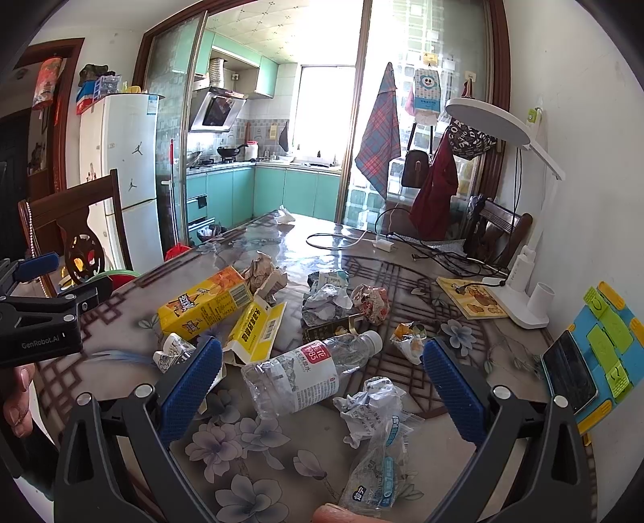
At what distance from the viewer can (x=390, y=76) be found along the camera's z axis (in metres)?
0.90

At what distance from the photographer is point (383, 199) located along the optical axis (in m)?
1.23

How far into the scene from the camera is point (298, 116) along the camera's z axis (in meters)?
2.90

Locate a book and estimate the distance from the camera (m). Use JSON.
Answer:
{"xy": [468, 302], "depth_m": 0.461}

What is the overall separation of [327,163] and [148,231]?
2.16 m

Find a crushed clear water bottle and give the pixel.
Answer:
[306, 372]

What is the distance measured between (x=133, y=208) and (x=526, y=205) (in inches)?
87.11

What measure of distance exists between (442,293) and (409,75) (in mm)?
1096

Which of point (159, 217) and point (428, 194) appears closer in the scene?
point (428, 194)

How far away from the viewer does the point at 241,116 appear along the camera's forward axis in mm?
2892

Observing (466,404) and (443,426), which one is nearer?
(466,404)

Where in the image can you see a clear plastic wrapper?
[376,470]

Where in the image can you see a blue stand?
(603, 353)

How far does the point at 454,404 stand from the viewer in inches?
2.94

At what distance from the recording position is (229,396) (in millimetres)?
237

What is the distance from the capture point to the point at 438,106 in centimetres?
83.0

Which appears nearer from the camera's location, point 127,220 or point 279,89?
point 127,220

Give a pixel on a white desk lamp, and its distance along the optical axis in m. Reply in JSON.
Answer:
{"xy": [519, 294], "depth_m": 0.484}

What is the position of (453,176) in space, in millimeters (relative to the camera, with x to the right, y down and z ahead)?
(576, -423, 930)

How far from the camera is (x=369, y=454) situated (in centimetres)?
17.1

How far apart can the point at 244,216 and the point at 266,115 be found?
1559 millimetres

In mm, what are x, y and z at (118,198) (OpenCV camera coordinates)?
(-723, -259, 622)
